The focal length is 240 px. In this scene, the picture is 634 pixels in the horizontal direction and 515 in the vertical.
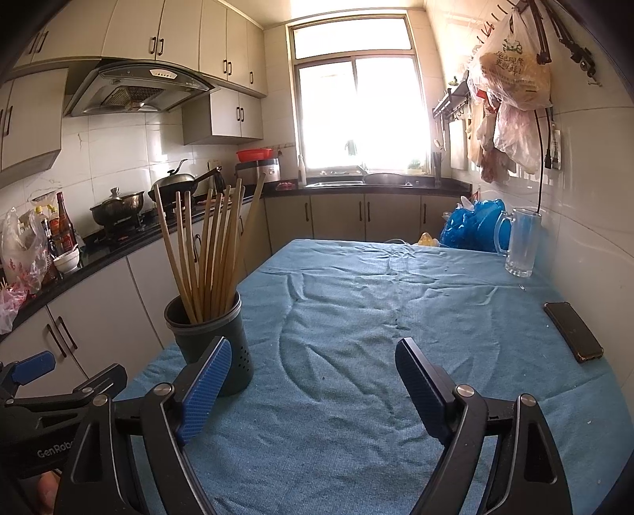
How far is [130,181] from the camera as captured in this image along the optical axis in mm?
1113

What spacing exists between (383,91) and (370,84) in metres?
0.14

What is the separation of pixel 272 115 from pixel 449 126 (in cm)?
156.0

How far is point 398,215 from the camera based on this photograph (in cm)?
146.5

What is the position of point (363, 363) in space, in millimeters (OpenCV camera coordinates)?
(62, 107, 272)

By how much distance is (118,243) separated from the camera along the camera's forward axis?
0.75m

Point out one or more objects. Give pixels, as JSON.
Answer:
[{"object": "clear glass mug", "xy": [521, 244]}, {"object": "black phone", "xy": [573, 331]}]

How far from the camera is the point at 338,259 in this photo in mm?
566

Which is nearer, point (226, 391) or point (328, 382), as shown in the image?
point (226, 391)

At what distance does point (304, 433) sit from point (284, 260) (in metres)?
0.43

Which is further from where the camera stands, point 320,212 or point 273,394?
point 320,212

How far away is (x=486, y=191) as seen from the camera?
98.7 cm

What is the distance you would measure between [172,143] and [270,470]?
192.9cm

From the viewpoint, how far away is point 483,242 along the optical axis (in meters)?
0.67

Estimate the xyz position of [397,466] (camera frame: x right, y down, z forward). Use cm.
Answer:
(7.2, 16.2, 14.7)

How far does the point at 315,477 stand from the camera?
0.482 ft

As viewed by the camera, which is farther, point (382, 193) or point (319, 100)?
point (319, 100)

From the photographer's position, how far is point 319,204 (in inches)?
63.17
